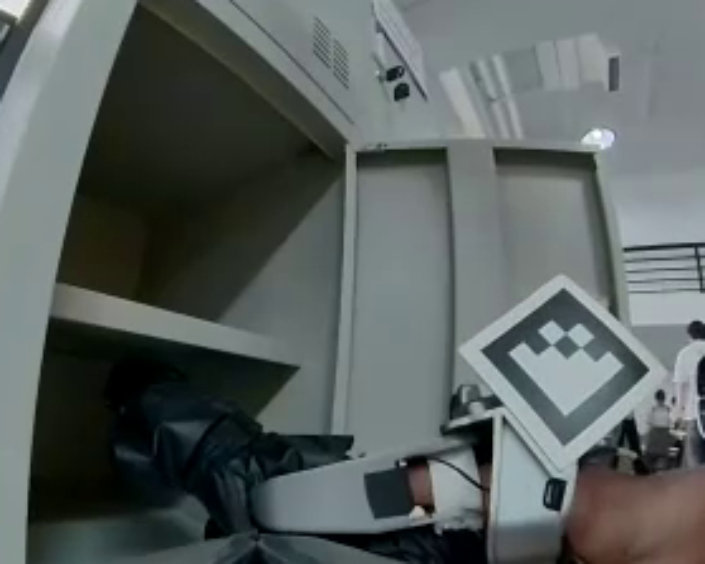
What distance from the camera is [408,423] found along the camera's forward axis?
0.32m

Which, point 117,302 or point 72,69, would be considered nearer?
point 72,69

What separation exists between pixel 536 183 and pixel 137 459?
419 mm

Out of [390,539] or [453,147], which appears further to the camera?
[453,147]

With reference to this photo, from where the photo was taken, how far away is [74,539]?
0.785 ft

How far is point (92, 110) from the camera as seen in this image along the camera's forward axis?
0.16m

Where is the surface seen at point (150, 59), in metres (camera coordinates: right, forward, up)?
(-0.154, 0.275, 0.193)

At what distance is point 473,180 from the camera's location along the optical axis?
37.8cm

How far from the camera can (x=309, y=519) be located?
0.15m

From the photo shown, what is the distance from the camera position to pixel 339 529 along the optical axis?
14.5 cm

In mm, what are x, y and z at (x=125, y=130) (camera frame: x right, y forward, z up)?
(-240, 371, 180)

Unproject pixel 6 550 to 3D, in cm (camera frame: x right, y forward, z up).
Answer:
(-13.2, 8.5, -10.2)

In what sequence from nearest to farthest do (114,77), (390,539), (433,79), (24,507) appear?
(24,507)
(390,539)
(114,77)
(433,79)

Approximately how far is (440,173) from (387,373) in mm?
202

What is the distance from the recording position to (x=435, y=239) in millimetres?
370

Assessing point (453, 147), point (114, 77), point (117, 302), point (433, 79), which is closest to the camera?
point (117, 302)

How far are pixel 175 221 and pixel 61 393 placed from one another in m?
0.33

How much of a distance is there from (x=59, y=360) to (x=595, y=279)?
663 millimetres

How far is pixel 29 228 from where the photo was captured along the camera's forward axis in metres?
0.12

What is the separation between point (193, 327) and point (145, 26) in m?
0.23

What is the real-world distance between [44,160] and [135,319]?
119 mm

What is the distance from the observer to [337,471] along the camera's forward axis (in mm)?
155

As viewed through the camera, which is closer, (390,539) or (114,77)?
(390,539)
